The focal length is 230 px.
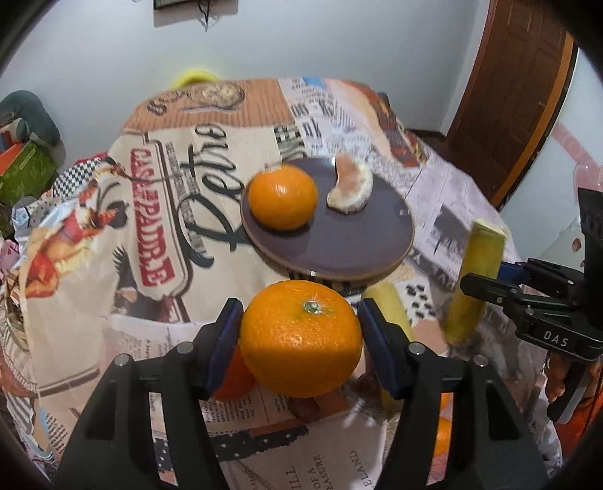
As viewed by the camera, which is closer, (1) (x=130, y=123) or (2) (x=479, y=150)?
(1) (x=130, y=123)

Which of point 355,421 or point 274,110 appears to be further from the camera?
point 274,110

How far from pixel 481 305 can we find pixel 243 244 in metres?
0.227

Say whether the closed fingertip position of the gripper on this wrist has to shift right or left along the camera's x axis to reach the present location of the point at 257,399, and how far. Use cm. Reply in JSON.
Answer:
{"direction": "left", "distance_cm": 3.3}

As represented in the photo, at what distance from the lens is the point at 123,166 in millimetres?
251

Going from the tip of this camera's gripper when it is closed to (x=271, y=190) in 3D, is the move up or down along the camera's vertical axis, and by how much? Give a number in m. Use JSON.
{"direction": "up", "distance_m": 0.081}

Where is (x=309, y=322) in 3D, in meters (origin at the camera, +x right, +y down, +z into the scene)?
(0.003, 0.034, 0.096)

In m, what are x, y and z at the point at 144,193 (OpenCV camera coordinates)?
(-0.207, -0.064, 0.249)

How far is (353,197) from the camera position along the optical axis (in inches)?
10.10

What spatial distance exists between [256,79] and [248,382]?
625 millimetres

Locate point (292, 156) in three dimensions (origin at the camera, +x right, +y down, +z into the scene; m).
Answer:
(-0.015, -0.130, 0.332)

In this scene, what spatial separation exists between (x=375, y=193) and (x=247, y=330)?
0.793ft

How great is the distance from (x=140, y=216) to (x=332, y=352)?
253 millimetres

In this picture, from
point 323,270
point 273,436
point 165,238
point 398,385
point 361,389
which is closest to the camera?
point 398,385

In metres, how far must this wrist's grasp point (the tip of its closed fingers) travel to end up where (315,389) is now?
0.051

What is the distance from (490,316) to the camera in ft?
0.643

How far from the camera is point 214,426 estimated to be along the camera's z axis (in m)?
0.121

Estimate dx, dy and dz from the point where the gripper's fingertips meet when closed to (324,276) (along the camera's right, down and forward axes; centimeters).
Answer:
(1.8, -0.7, 5.7)

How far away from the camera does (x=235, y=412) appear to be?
0.435 ft

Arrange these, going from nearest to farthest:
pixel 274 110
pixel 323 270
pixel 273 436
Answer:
pixel 273 436, pixel 323 270, pixel 274 110

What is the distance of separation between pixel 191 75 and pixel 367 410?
1322mm

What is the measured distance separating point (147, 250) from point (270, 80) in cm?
50.9

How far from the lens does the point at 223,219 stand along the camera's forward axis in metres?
0.240

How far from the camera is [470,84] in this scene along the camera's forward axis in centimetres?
123.9

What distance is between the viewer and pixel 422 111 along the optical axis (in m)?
1.563

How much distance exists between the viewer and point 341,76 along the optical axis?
114.6 centimetres

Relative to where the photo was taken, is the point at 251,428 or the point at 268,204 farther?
the point at 268,204
